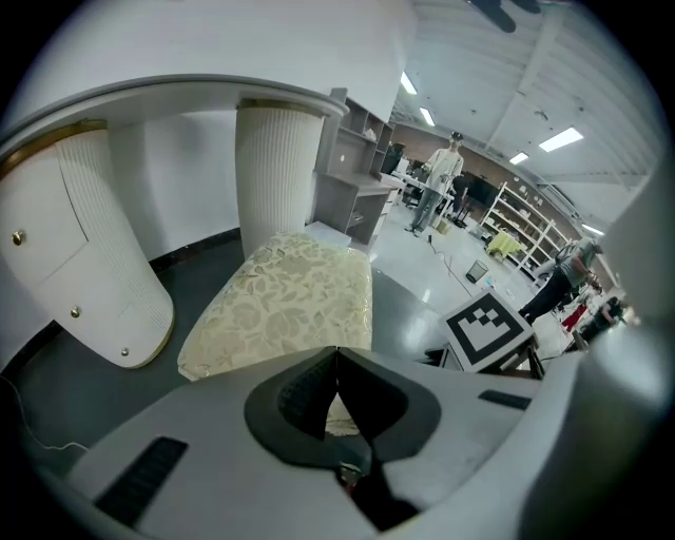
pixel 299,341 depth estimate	18.7 centimetres
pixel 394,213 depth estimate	315.5 centimetres
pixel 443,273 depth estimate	185.6 centimetres
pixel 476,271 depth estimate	186.7 centimetres
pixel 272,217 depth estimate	53.3 centimetres
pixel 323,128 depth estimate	91.0 centimetres
